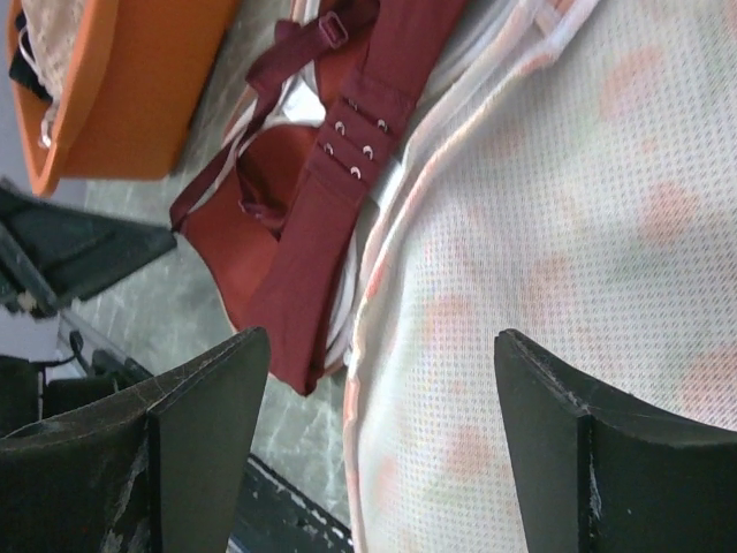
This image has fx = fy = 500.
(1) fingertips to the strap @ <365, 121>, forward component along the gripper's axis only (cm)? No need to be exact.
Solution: The strap @ <365, 121>: 12 cm.
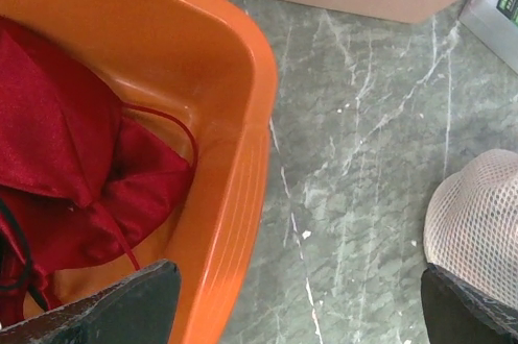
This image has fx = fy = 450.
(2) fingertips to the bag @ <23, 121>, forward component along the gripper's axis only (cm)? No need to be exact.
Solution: The bag @ <23, 121>: 13 cm.
